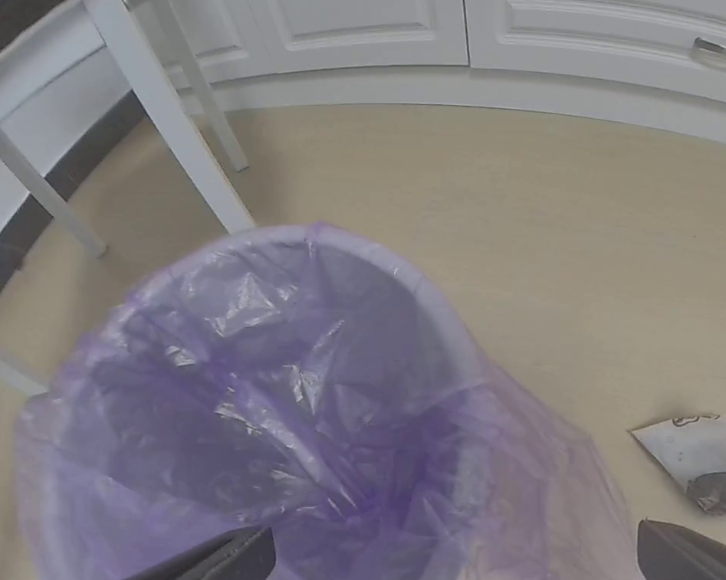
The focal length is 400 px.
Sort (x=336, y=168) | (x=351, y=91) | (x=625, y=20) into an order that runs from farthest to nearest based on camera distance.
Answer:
(x=351, y=91), (x=336, y=168), (x=625, y=20)

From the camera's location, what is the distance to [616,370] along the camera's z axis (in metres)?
0.344

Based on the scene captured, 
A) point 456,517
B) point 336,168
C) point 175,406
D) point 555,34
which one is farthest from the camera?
point 336,168

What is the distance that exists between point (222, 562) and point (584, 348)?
39.8cm

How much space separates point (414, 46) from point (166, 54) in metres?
0.593

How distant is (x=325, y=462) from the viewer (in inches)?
10.28

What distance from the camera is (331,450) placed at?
0.848 ft

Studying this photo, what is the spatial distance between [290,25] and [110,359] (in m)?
0.710

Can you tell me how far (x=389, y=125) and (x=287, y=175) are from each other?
204mm

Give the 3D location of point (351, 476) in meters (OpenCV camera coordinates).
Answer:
(-0.011, 0.126, 0.257)

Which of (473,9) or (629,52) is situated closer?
(629,52)

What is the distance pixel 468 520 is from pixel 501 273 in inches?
14.95

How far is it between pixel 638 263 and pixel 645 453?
0.766ft

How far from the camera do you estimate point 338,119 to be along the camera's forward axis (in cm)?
77.7

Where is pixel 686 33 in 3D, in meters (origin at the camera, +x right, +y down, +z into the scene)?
(0.428, -0.383, 0.393)

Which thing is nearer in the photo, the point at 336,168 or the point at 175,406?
the point at 175,406

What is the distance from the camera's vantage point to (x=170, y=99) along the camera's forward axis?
0.300 m

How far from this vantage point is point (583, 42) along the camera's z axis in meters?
0.494

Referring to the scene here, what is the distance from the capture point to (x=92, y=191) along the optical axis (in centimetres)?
95.2

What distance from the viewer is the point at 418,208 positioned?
55.9 centimetres

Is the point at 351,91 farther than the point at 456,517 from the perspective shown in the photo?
Yes

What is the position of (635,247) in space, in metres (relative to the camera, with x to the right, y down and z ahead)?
(0.334, -0.060, 0.422)

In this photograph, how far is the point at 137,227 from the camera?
75.5cm
